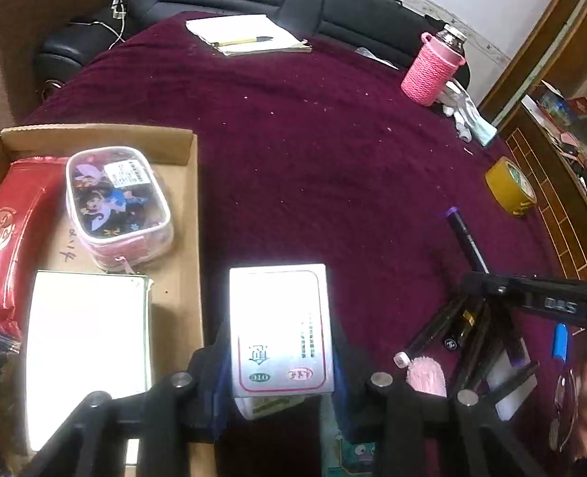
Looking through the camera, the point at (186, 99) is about 29.7 cm away.
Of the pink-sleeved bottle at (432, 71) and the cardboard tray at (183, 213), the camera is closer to the cardboard tray.
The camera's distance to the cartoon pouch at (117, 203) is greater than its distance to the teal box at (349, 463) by 2.5 cm.
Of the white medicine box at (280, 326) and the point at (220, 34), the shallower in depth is the white medicine box at (280, 326).
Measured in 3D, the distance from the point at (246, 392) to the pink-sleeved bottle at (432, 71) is 58.8 cm.
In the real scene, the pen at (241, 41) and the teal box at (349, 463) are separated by 56.7 cm, point to point.
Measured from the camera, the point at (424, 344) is 21.4 cm away.
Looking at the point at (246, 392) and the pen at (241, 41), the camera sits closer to the point at (246, 392).
